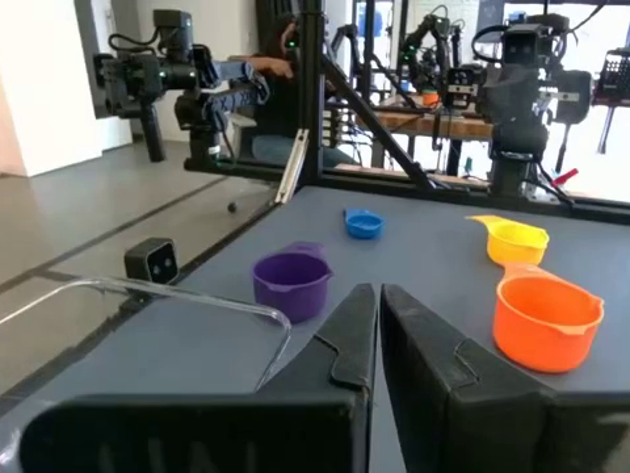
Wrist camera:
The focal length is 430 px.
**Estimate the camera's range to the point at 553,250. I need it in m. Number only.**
0.59

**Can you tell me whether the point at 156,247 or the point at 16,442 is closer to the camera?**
point at 16,442

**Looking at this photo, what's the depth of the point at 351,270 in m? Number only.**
0.53

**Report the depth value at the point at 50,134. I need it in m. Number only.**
3.88

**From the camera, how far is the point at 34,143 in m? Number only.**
3.74

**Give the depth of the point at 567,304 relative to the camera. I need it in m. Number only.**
0.37

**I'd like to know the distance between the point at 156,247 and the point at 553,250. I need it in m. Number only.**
0.53

